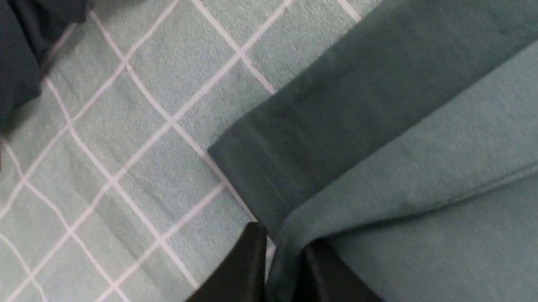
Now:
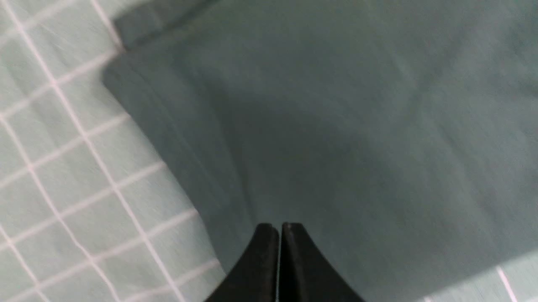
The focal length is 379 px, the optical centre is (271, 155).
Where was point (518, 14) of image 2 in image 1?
out of view
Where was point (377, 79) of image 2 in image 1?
out of view
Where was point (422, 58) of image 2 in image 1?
out of view
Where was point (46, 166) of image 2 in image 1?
out of view
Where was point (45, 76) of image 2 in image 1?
[138, 215]
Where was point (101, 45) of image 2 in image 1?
[192, 169]
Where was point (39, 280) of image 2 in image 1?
out of view
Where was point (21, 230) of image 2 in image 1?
out of view
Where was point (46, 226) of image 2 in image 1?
out of view
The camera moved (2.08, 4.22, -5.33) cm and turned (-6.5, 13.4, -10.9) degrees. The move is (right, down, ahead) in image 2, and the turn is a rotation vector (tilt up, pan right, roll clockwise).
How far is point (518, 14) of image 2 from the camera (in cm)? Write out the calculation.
Match in image 1: out of view, so can't triangulate
Estimated depth ≈ 20.4 cm
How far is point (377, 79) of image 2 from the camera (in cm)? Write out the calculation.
Match in image 1: out of view, so can't triangulate
Estimated depth ≈ 21.7 cm
